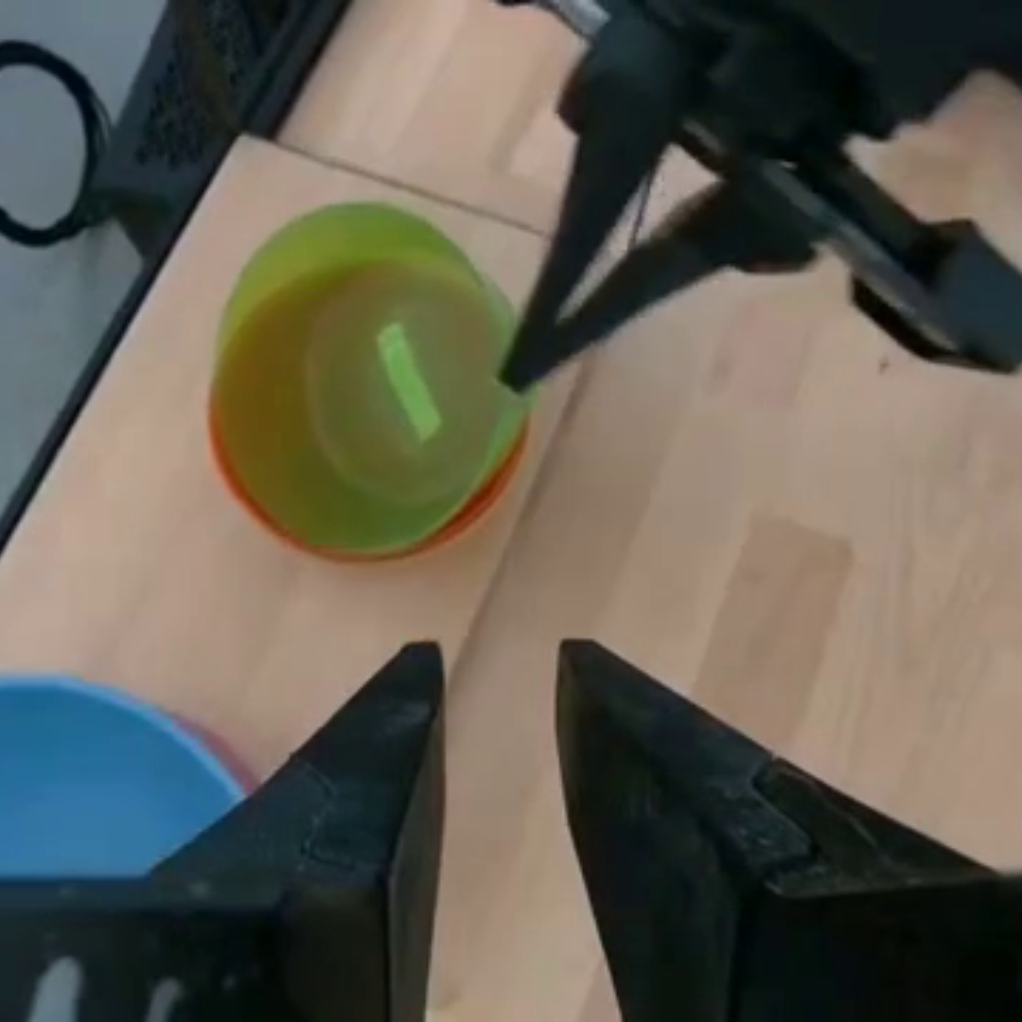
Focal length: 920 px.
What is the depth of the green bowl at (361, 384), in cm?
33.3
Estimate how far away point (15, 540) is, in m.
0.385
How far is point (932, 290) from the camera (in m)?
0.212
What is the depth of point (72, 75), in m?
1.375
